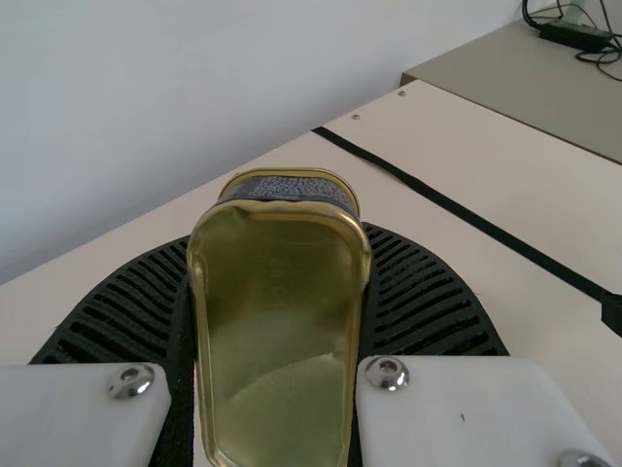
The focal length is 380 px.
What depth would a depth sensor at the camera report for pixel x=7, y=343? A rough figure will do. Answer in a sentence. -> The range from the camera to pixel x=7, y=343 is 353 mm.
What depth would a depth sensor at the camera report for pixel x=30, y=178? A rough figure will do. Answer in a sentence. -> The range from the camera to pixel x=30, y=178 is 419 mm.
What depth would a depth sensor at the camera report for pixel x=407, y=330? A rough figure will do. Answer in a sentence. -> The range from the camera to pixel x=407, y=330 is 84 mm.
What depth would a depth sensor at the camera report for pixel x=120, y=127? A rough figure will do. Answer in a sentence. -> The range from the camera to pixel x=120, y=127 is 457 mm.
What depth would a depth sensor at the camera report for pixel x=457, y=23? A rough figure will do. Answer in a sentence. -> The range from the camera to pixel x=457, y=23 is 841 mm.
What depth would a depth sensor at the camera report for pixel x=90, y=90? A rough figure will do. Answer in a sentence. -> The range from the camera to pixel x=90, y=90 is 413 mm.
